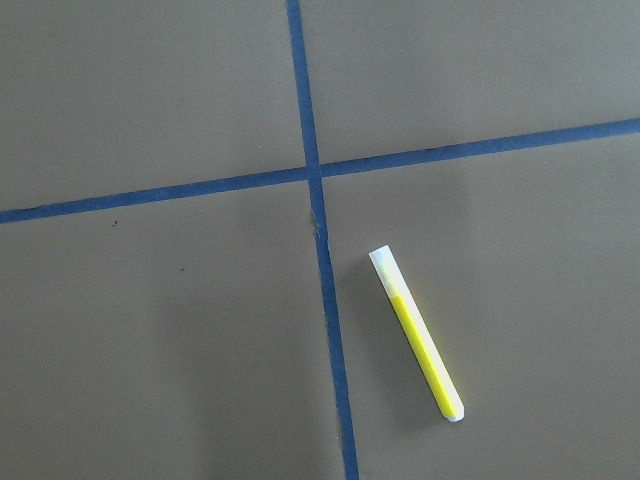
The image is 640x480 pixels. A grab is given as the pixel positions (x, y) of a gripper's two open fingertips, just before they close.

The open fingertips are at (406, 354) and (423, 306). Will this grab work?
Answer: No

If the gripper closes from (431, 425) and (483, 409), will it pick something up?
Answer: No

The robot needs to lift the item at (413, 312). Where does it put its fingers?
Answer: [[392, 342], [440, 322]]

